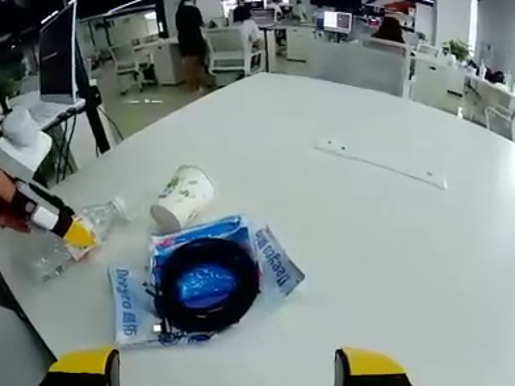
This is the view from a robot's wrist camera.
After the wrist spins the camera 360 degrees about its viewing axis, where does the bottle at (68, 243) appear, left or right? left
If the bottle at (68, 243) were mistakenly moved to exactly where the packets at (206, 282) is, would it shift to the left or right? right
Treated as a south-up map, would the packets at (206, 282) lie to the north of the cup? yes
